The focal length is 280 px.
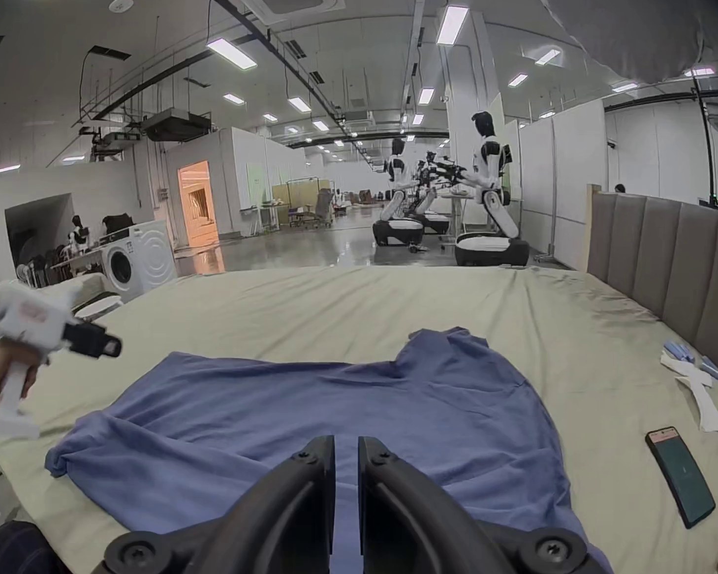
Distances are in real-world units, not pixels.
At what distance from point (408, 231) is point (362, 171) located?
4.102 metres

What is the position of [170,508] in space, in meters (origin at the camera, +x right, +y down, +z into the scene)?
(-0.197, 0.225, 0.182)

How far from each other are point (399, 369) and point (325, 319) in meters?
0.272

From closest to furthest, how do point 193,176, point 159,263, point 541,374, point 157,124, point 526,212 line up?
1. point 541,374
2. point 159,263
3. point 526,212
4. point 157,124
5. point 193,176

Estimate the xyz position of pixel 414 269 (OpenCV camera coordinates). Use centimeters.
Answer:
(20.8, -6.7, 105.0)

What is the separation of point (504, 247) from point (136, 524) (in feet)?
9.093

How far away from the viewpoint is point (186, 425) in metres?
0.303

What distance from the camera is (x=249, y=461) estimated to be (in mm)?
249

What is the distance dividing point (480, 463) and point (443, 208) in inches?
220.91

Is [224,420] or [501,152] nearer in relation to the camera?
[224,420]

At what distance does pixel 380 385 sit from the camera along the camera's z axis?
0.394m

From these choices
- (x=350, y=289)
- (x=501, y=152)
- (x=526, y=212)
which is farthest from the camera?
(x=526, y=212)

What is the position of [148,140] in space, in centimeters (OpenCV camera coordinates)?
(-553.9, -421.9, 554.0)

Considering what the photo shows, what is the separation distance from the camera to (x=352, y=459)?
0.263 metres

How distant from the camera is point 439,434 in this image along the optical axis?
0.286 meters

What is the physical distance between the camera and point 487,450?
0.830 feet

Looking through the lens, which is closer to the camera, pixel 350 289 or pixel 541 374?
pixel 541 374

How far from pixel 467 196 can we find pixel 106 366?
4060mm

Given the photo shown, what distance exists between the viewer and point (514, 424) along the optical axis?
0.281 metres

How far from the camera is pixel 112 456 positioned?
21.9 centimetres

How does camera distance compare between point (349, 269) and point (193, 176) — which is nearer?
point (349, 269)

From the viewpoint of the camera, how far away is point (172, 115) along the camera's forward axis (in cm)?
472.7

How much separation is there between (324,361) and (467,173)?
91.13 inches
